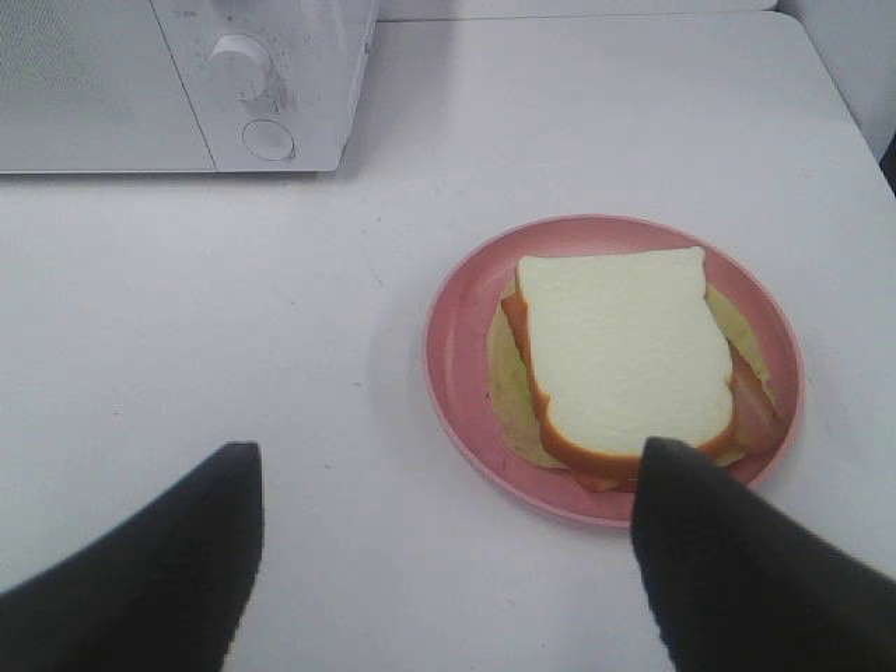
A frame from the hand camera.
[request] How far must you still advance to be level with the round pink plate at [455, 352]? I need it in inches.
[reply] Estimated 11.1in.
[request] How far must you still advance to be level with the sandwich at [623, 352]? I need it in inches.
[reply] Estimated 9.2in.
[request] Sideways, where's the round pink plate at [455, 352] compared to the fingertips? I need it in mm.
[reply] Around 10mm right.
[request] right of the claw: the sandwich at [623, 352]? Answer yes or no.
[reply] yes
